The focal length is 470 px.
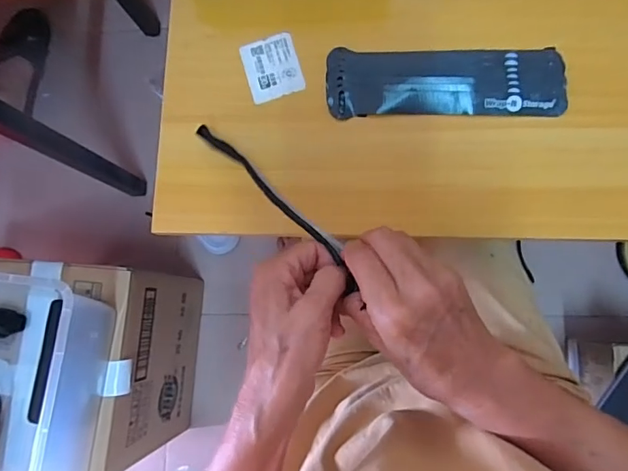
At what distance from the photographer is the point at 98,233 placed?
4.232ft

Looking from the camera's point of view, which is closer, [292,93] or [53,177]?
[292,93]

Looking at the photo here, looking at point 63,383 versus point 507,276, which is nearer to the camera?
point 507,276

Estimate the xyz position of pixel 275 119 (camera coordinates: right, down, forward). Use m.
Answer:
(-0.035, -0.105, 0.430)

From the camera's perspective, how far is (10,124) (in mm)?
645

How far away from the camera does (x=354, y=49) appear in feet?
1.39

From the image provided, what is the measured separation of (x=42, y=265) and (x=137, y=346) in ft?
0.57

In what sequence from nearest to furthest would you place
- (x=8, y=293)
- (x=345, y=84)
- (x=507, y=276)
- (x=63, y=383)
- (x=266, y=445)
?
(x=266, y=445) < (x=345, y=84) < (x=507, y=276) < (x=63, y=383) < (x=8, y=293)

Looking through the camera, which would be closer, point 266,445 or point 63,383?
point 266,445

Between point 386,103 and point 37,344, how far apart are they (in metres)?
0.55

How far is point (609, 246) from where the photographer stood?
2.719ft

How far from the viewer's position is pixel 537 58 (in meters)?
0.40

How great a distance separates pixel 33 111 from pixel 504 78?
1026 millimetres

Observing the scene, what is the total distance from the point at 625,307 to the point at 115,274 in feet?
2.75

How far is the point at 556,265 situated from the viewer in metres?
0.84

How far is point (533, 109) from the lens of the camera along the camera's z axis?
15.62 inches

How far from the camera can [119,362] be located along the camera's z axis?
25.09 inches

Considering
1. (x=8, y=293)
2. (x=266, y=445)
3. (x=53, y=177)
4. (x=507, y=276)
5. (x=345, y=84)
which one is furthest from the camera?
(x=53, y=177)

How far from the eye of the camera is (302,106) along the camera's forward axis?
42.9 centimetres

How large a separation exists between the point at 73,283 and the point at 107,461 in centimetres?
23.8

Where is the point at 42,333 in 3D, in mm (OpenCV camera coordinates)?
(-356, 129, 632)

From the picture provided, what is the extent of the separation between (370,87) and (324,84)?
4.2 cm

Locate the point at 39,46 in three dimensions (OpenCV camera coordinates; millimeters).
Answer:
(-593, -409, 1043)
